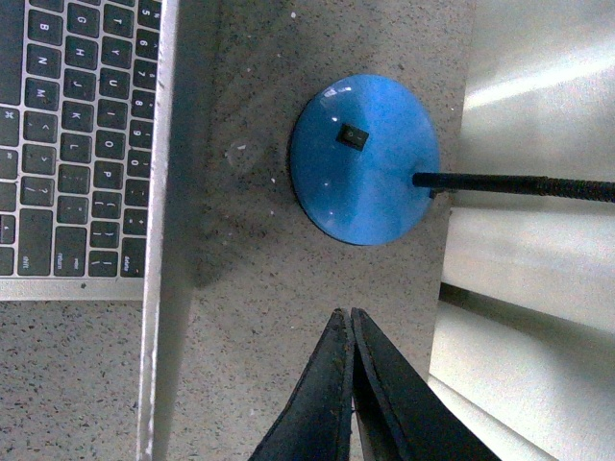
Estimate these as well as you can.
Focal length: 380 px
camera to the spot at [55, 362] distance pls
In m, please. 0.250 m
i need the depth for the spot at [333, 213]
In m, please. 0.304 m
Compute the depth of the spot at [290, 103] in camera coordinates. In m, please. 0.295 m
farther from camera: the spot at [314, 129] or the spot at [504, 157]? the spot at [504, 157]
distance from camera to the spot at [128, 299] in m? 0.257 m
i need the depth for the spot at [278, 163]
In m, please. 0.296 m
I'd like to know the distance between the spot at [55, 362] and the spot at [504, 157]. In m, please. 0.384 m
